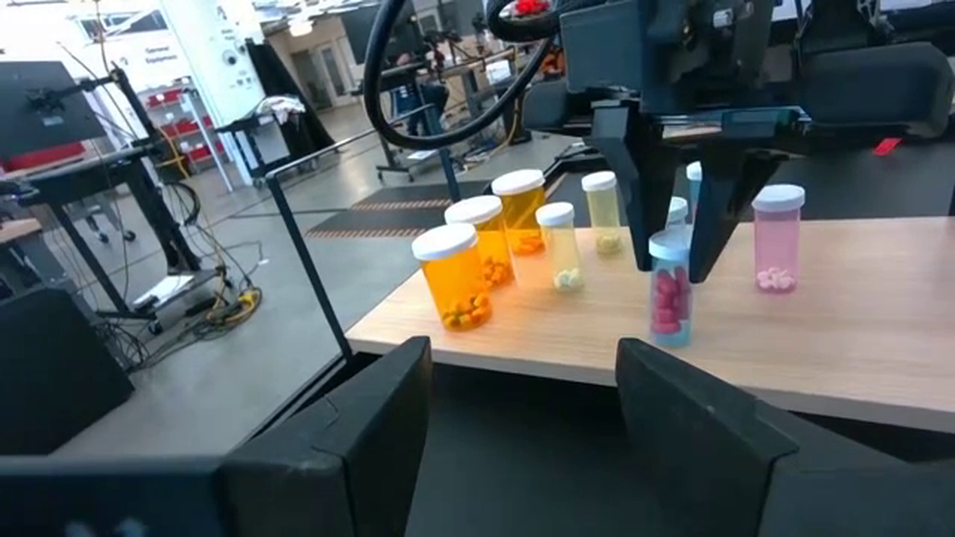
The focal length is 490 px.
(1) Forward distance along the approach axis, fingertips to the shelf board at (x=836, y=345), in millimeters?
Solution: 120 millimeters.
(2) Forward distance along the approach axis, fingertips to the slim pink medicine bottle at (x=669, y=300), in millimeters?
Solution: 147 millimeters.
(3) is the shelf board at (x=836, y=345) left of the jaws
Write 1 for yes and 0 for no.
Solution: 0
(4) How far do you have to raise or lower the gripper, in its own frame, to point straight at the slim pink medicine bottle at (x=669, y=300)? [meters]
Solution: 0.049 meters down.
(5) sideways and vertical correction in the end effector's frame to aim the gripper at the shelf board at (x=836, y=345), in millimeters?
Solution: 169 millimeters right; 62 millimeters down.
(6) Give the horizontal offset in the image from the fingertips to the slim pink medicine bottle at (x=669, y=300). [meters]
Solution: 0.092 meters right.
